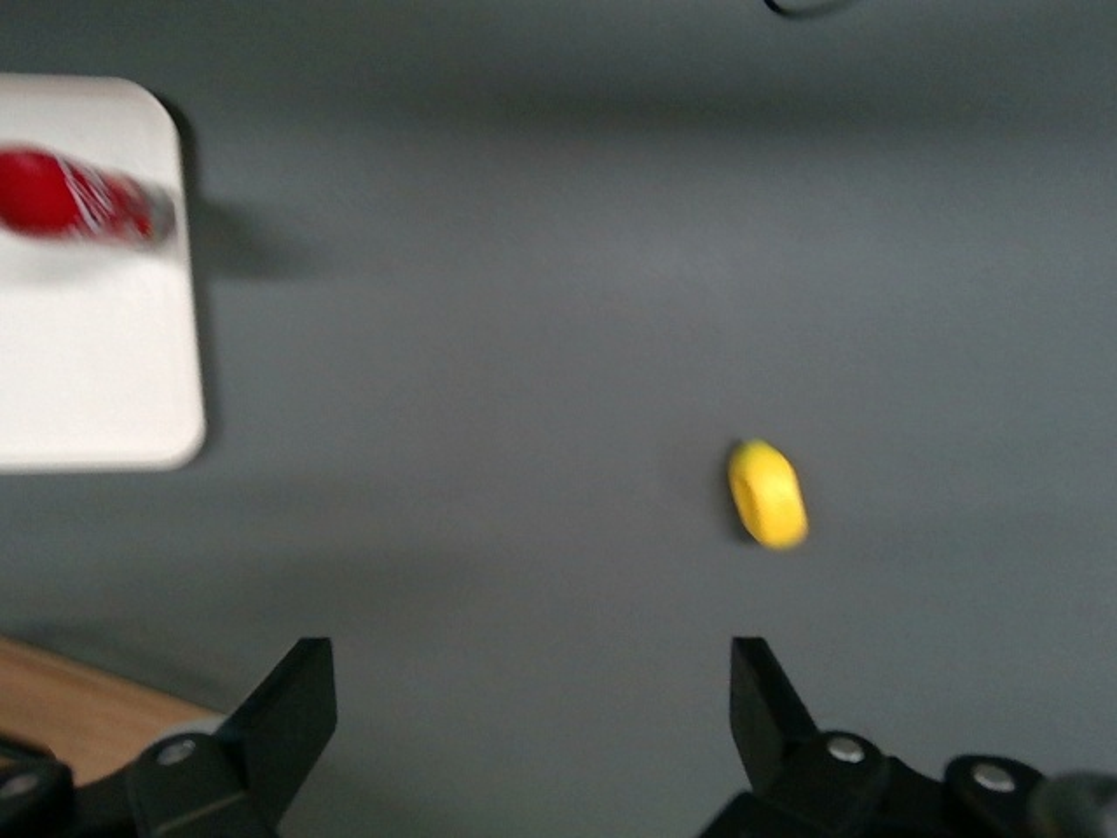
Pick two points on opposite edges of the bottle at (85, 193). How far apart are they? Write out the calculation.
True size ~ 4.3 cm
Endpoints: (82, 238), (88, 165)
Size in pixels = sqrt((88 - 82)**2 + (238 - 165)**2) = 73 px
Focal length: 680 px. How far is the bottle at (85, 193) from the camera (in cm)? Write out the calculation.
Depth = focal length * true size / size in pixels = 680 * 4.3 / 73 = 40.1 cm
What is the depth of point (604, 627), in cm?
55.8
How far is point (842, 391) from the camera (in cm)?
55.0
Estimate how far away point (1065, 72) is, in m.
0.528
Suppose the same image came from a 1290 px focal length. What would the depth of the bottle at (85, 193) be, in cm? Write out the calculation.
Depth = focal length * true size / size in pixels = 1290 * 4.3 / 73 = 76.0 cm
